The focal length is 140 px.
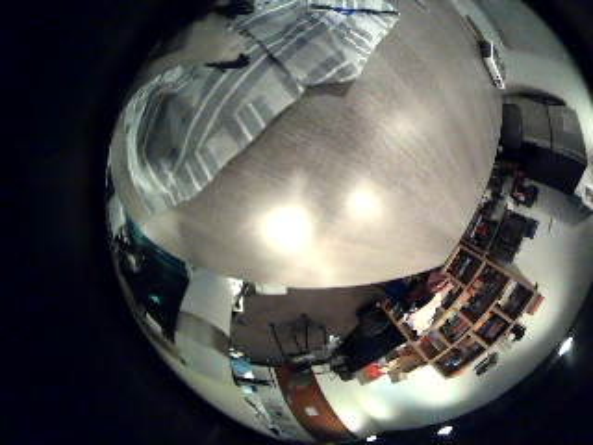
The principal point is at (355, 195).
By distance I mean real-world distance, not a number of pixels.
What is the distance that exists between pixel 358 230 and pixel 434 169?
15.8cm

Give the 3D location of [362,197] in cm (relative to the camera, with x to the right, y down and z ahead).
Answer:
(0.7, 0.2, 16.5)

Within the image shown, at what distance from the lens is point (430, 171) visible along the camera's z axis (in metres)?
0.206

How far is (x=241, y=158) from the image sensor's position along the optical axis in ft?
0.327

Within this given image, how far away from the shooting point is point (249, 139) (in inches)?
3.65

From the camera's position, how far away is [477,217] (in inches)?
54.59

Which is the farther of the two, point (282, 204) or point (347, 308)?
point (347, 308)

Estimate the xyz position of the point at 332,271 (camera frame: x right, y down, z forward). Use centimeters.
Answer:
(-3.4, 10.8, 18.2)

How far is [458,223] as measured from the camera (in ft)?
1.063

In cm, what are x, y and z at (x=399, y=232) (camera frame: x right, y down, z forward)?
(7.0, 5.9, 21.6)

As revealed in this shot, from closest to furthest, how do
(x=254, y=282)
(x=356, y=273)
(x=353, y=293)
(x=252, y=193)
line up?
(x=252, y=193), (x=254, y=282), (x=356, y=273), (x=353, y=293)

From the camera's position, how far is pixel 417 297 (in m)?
1.024

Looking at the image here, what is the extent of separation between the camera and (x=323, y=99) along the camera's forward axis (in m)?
0.114

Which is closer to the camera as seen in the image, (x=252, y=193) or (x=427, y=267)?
(x=252, y=193)

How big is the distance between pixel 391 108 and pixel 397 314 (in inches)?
95.07

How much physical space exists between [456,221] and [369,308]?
2049 mm

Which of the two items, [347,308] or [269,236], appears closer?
[269,236]

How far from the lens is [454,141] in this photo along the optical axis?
21.7 centimetres

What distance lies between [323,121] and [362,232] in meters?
0.140

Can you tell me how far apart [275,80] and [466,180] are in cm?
38.8

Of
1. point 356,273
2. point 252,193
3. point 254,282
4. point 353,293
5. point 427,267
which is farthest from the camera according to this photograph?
point 353,293

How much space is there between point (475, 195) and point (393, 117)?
373 millimetres

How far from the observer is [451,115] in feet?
0.639
